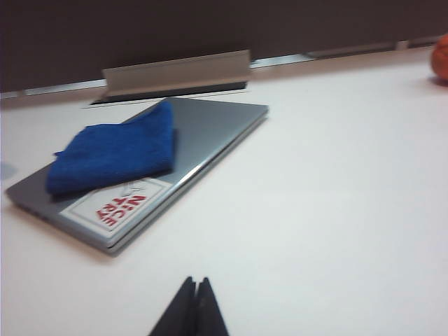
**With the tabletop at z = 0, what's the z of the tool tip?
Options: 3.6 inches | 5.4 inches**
5.4 inches

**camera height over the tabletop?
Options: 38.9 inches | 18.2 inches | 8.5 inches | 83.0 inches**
8.5 inches

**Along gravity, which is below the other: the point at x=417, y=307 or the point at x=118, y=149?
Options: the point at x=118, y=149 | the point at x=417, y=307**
the point at x=417, y=307

